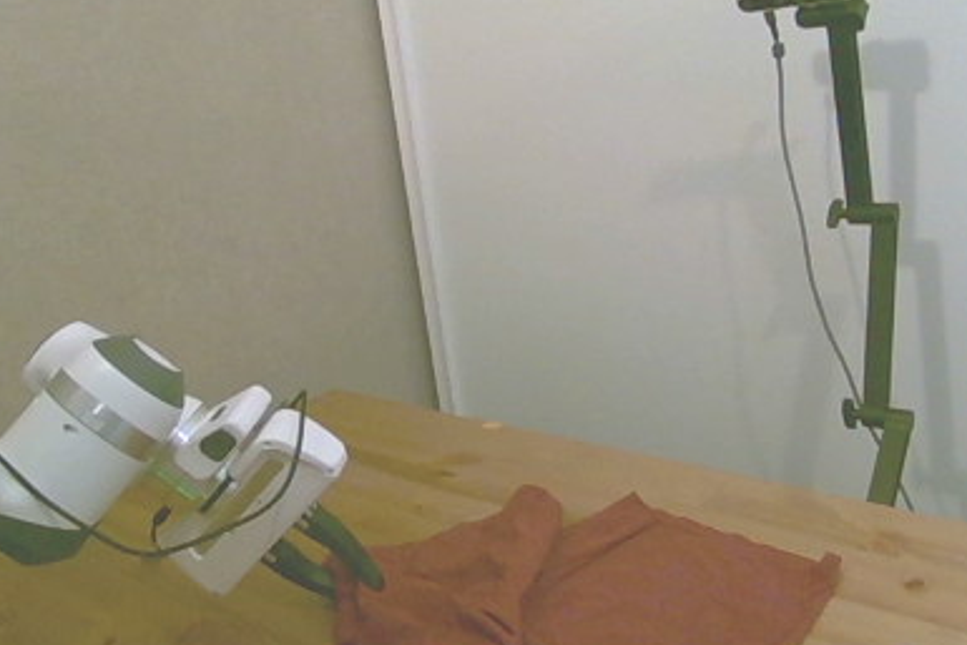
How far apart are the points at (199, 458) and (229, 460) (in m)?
0.025
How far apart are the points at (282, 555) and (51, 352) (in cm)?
26.4
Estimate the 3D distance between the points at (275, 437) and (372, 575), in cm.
16.2
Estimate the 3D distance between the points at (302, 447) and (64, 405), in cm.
18.8
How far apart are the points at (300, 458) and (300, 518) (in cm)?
7.0
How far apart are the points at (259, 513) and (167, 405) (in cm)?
15.6
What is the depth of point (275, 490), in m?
0.835
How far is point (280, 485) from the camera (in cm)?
83.2
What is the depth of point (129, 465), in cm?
73.8
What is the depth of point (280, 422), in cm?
82.1
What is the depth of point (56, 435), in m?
0.712
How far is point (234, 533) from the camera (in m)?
0.861
